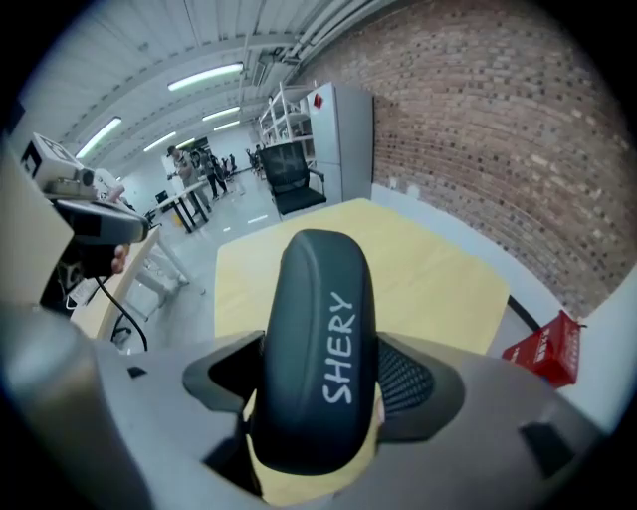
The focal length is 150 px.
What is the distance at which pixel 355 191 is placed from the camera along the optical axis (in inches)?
69.37

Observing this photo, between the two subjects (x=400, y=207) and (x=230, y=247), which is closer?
(x=230, y=247)

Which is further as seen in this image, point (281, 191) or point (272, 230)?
point (281, 191)

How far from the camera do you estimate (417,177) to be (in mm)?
1260

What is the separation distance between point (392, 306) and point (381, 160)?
189.5cm

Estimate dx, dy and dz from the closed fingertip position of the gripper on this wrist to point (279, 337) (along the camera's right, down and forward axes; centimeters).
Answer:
(-1.7, -0.6, -2.6)

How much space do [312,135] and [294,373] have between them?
2.984m

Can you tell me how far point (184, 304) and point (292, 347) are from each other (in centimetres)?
182.7

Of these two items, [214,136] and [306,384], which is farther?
[214,136]

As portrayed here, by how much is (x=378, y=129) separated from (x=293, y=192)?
123.1 cm

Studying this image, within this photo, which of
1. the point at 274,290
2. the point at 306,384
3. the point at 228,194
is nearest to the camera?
the point at 306,384

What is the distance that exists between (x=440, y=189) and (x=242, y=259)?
5.351 ft

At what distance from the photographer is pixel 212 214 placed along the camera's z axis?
2.838 m

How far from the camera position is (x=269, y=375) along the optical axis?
2.86 inches

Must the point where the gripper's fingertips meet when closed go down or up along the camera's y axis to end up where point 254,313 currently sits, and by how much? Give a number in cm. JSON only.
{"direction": "down", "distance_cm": 5.1}

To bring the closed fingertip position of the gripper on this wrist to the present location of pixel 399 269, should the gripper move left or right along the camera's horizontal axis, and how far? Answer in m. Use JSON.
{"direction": "right", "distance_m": 0.176}

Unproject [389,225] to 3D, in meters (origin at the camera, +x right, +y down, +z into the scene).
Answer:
(0.210, -0.097, 0.426)

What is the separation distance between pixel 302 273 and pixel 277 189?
5.537ft

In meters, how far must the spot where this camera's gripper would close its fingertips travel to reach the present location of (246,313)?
0.210

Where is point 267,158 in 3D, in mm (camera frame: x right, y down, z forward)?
(-545, -1020, 1345)

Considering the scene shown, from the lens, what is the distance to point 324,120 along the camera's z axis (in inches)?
48.28

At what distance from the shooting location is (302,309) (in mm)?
84

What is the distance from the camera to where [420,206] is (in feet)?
4.515

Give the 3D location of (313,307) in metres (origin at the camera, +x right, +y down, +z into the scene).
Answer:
(-0.004, 0.028, 0.083)

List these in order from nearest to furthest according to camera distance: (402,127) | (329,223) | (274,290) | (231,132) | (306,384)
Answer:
1. (306,384)
2. (274,290)
3. (329,223)
4. (402,127)
5. (231,132)

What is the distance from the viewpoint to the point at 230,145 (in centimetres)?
459.4

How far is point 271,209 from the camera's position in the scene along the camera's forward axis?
245.6 centimetres
